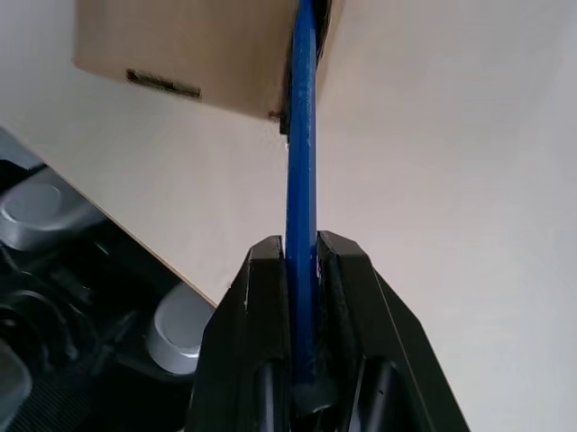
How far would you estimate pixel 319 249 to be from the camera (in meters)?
0.08

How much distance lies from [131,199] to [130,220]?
16mm

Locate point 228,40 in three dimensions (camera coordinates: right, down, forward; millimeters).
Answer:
(-18, -57, 114)

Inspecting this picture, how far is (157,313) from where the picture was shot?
1.165ft

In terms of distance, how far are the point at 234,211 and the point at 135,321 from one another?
0.20 metres

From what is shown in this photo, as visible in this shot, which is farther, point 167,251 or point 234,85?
point 167,251

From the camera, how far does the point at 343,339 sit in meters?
0.06

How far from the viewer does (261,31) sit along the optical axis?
10.9cm

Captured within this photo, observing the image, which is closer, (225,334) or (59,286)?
(225,334)

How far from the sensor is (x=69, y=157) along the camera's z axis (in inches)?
9.72

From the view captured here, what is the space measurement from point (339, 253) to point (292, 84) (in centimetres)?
5.5

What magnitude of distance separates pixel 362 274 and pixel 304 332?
0.02m

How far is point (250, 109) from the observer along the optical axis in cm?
11.8

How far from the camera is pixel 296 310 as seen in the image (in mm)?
73

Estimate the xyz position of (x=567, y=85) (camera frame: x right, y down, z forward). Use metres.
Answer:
(0.126, -0.057, 0.156)

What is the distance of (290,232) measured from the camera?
0.269 ft

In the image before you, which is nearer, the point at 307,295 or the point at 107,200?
the point at 307,295

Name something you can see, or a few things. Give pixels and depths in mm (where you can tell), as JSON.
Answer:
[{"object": "blue cutter", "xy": [301, 135], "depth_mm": 92}, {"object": "box", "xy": [181, 45]}]
